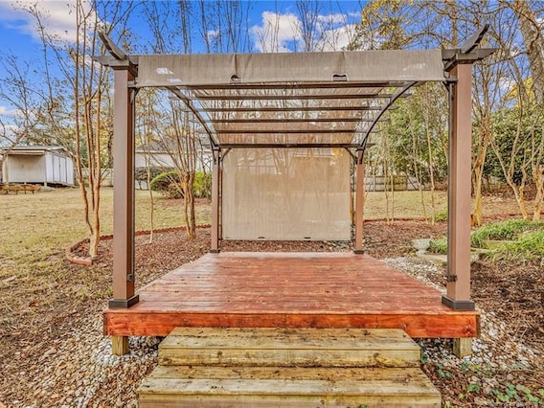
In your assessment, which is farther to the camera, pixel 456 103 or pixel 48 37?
pixel 48 37

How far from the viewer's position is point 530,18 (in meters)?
5.16

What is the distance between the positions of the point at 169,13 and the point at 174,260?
4170 mm

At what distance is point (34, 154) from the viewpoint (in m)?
17.1

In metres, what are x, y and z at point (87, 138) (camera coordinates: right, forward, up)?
(-2.71, 4.98, 0.96)

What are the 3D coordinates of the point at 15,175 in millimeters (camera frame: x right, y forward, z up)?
(-13007, 17319, 1436)

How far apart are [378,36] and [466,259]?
18.4ft

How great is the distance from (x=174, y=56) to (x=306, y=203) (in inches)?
127

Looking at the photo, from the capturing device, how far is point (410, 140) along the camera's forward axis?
1067 cm

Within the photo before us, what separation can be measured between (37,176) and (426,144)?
18.3m

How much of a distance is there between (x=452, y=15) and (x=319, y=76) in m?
5.00

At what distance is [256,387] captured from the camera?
188 centimetres

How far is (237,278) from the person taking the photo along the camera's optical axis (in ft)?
11.5

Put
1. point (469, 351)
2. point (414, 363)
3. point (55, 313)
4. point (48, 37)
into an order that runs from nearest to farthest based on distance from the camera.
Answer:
point (414, 363)
point (469, 351)
point (55, 313)
point (48, 37)

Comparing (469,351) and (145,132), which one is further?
(145,132)

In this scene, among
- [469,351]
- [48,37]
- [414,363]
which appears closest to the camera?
[414,363]

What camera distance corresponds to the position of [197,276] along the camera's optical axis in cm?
357

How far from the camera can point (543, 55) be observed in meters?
5.75

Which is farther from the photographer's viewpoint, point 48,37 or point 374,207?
point 374,207

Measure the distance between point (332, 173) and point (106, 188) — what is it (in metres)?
14.6

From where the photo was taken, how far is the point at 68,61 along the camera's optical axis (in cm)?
522

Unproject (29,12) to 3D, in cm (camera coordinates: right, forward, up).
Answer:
(-356, 499, 280)

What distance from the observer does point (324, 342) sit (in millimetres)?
2194
